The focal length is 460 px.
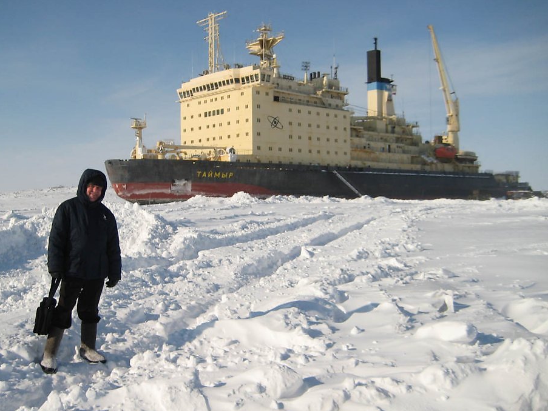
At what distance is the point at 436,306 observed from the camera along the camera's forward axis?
391cm

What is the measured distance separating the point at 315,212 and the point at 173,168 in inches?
381

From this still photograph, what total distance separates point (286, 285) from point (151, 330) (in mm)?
1896

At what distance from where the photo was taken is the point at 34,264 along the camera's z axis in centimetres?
673

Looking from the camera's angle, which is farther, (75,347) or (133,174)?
(133,174)

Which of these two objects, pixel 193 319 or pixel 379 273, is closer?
pixel 193 319

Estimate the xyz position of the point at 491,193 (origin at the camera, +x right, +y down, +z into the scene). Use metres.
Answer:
(16.82, -0.91, 36.07)

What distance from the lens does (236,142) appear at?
2549 cm

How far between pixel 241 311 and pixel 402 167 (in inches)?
1138

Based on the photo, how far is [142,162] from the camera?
21.5 meters

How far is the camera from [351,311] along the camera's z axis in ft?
12.9

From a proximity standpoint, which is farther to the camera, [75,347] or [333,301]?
[333,301]

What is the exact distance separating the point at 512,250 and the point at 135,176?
58.7 ft

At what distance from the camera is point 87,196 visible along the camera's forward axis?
319 centimetres

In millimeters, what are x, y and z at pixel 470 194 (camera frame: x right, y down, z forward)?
(14524, -827, 34374)

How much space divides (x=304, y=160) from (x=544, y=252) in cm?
2019

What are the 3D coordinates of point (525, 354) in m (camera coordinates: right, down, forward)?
(1.25, 0.74, 2.31)

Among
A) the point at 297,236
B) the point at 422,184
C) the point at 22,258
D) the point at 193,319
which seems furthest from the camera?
the point at 422,184

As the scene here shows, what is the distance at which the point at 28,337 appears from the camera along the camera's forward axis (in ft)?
11.1

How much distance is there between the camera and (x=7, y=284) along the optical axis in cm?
533

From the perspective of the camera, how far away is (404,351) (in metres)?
2.87

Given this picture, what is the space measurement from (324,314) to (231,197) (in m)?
17.5

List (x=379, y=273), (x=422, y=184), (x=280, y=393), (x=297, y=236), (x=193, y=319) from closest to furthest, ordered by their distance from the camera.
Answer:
(x=280, y=393) < (x=193, y=319) < (x=379, y=273) < (x=297, y=236) < (x=422, y=184)
